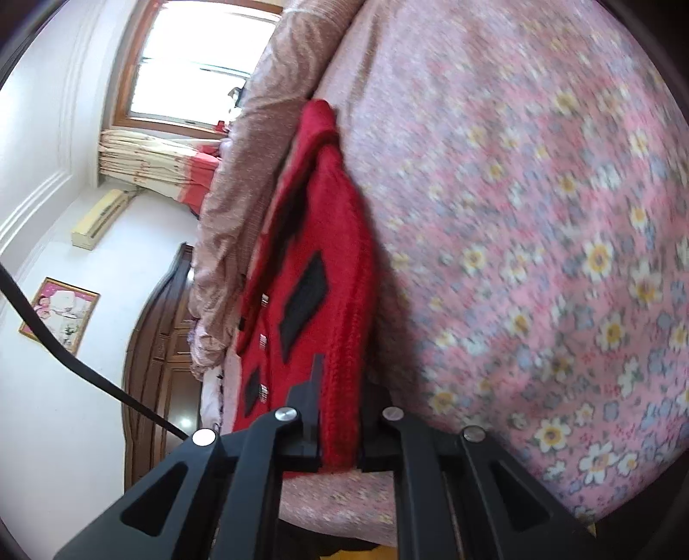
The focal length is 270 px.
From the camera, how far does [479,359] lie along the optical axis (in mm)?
77

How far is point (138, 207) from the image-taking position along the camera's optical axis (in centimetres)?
211.6

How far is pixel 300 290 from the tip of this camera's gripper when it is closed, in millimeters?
102

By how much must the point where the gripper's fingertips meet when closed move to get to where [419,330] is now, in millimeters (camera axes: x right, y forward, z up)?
(34, -25, 22)

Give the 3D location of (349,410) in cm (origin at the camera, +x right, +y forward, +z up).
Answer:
(0.5, 8.0, -3.8)

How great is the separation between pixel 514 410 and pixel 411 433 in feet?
0.112

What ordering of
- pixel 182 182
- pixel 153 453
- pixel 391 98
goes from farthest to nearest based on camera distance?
pixel 182 182 > pixel 153 453 > pixel 391 98

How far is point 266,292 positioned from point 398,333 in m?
0.272

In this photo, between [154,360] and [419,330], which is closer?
[419,330]

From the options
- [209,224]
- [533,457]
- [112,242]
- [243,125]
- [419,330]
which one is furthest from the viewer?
[112,242]

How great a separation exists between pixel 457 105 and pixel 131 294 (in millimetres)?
2206

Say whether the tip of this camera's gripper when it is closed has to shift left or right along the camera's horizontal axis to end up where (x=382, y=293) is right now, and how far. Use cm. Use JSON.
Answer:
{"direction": "right", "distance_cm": 2.3}

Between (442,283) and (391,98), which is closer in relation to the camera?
(442,283)

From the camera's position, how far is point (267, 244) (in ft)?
1.057

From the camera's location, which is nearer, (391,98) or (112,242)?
(391,98)

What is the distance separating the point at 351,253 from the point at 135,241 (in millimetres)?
2582

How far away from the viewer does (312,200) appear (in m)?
0.224

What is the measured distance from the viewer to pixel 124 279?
1.618m

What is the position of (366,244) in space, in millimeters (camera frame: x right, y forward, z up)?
(17, 132, 26)

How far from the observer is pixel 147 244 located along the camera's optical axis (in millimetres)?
1931

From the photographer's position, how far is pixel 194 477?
4.7 centimetres

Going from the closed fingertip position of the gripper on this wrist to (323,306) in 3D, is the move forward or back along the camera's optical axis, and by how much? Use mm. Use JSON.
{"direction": "forward", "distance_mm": 47}

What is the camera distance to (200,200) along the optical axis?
2.322m

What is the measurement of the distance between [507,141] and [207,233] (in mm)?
719

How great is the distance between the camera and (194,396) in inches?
51.28

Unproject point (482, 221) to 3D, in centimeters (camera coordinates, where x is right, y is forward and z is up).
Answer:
(5.5, 8.4, 2.7)

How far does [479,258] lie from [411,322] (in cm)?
4.0
